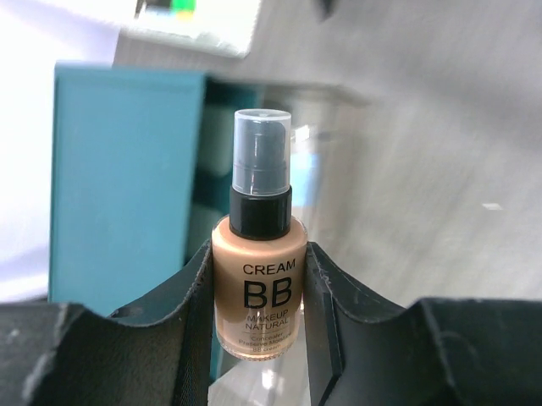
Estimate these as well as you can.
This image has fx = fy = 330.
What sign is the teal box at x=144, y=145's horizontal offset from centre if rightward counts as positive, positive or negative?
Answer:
Negative.
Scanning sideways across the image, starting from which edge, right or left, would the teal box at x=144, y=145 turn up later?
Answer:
Right.
